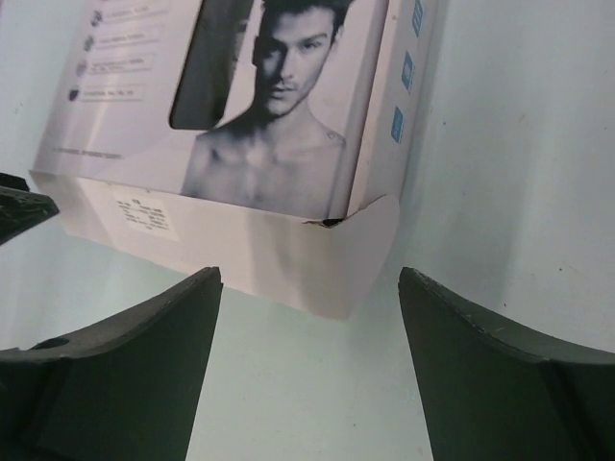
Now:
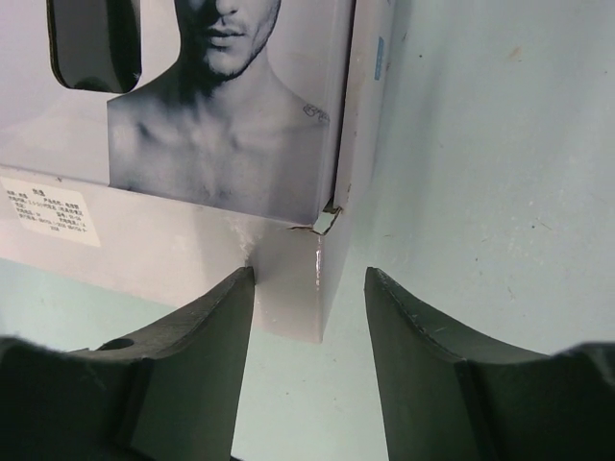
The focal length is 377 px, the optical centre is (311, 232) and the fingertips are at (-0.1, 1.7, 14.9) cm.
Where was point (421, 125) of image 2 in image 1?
[445, 176]
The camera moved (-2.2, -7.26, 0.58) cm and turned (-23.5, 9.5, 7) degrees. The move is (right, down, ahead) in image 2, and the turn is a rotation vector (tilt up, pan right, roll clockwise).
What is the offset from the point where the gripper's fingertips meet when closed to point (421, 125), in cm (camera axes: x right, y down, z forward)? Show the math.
Same point in image 1: (445, 176)
Lens distortion: small
Corrected for the turn = (445, 176) rotated by (23.5, -9.5, -7) degrees = (375, -11)
Disparity in y = -11 - 125 = -136 px
Pixels from centre = -11 - 232 = -243 px
Depth = (focal length · move down - pixels from centre · move ahead) / disparity = (377 · (-7.26) - (-243) · 0.58) / (-136) = (-2737.02 - (-140.94)) / (-136) = -2596.08 / (-136) = 19.1 cm
Right of the camera = (x - centre x) · depth / focal length = (421 - 311) · 19.1 / 377 = 5.6 cm
Down from the camera = (y - centre y) · depth / focal length = (125 - 232) · 19.1 / 377 = -5.4 cm
From the fingertips = (right, down, depth) - fingertips = (5.6, -5.4, 19.1) - (-0.1, 1.7, 14.9) = (5.7, -7.1, 4.2) cm
Would closing now pinch that exact spot? no
